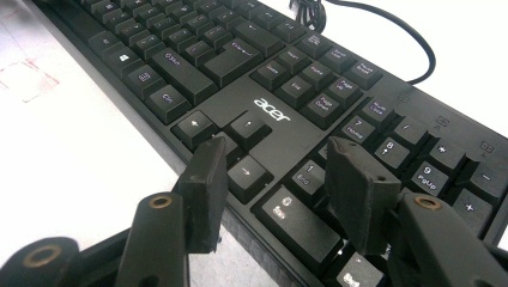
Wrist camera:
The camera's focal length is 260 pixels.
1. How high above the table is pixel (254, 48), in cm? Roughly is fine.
2 cm
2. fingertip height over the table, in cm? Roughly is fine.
3 cm
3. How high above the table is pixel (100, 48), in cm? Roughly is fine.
2 cm
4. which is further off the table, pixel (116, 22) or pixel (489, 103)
pixel (116, 22)
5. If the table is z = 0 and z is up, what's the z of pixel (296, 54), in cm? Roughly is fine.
2 cm
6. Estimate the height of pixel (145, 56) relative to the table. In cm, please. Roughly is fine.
2 cm
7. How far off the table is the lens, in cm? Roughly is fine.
12 cm
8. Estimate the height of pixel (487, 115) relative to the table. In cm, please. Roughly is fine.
0 cm
